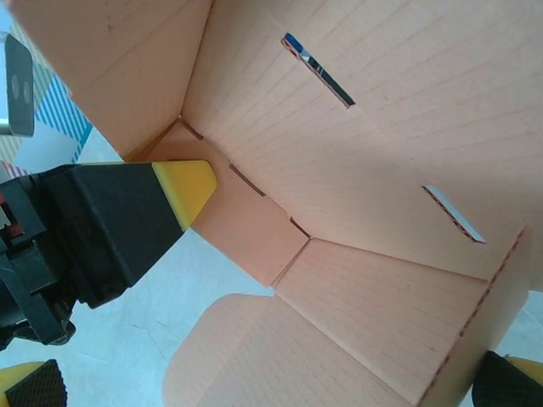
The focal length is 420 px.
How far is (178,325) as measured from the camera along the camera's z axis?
417mm

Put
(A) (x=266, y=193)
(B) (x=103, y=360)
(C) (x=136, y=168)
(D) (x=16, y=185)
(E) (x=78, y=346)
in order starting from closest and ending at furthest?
(D) (x=16, y=185) < (C) (x=136, y=168) < (A) (x=266, y=193) < (B) (x=103, y=360) < (E) (x=78, y=346)

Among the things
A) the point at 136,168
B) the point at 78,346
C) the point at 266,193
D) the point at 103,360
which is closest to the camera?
the point at 136,168

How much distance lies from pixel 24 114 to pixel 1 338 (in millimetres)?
107

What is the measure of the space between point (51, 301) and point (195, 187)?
0.081 meters

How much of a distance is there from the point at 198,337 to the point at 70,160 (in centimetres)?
62.2

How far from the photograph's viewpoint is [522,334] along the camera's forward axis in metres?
0.241

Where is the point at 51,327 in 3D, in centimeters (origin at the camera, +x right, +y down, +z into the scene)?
(-8.9, 5.0, 16.5)

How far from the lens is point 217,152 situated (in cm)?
22.0

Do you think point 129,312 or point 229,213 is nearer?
point 229,213

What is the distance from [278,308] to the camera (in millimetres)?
213

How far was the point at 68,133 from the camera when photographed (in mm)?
758

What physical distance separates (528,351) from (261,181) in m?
0.180

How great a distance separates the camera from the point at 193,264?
43.7 cm

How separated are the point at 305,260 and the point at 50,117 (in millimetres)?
676

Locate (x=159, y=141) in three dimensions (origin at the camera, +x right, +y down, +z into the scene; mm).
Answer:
(-57, -31, 214)

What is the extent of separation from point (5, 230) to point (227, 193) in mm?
105

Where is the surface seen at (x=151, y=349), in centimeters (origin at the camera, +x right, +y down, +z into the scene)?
(-12.5, 15.2, 42.8)

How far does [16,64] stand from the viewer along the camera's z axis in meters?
0.182

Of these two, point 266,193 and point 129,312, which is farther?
point 129,312

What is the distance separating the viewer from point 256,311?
230 millimetres

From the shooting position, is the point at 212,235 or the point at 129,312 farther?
the point at 129,312

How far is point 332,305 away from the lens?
0.178 meters
